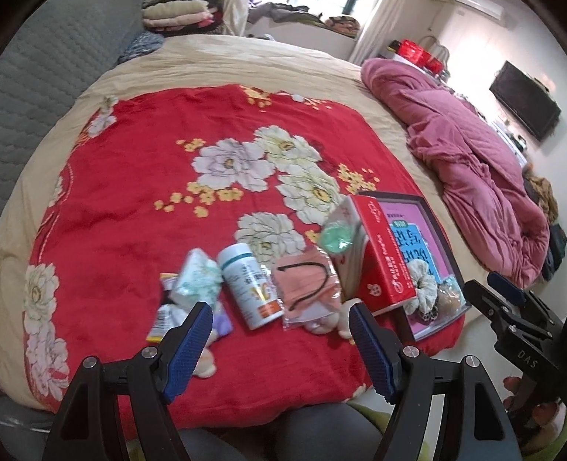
Give the depth of the surface at <443, 298> relative to the camera. [meters] A rough figure will do. Number only.
Answer: 0.34
Estimate the distance that separates the surface at <145, 172> and the surface at <443, 298>. [meters] A rough figure will do. Number only.
Answer: 0.60
Need depth of the surface at <122, 280> from the camera. [meters] A rough figure will do. Number only.
Answer: 0.25
If you measured from the camera, how much farther would the surface at <385, 69> be than the surface at <346, 131>, in meters? A rough figure will do. Number only.
Answer: 0.20
Measure the straight-line distance from the surface at <243, 113> to the surface at <385, 69>. [meters] A rough figure will do. Number only.
Answer: 0.81
Is the surface at <145, 172> nearer to the camera than the surface at <243, 113>, or the other way round?
Answer: surface at <145, 172>
Tell me how far into the scene the surface at <367, 204> sits, measured from the camera. [meters] A rough figure will do. Number only.
Answer: 0.34
Measure the straight-line distance from the surface at <367, 204> to the surface at <346, 131>. [meters] A rough figure will do. Number only.
Answer: 0.38
